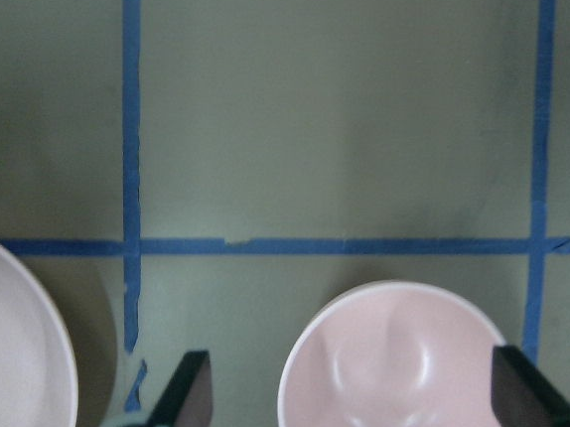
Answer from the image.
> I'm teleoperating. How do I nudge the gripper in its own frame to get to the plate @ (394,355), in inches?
1.4 in to the right, 2.0 in down, 4.5 in forward
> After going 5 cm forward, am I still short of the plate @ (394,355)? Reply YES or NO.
YES
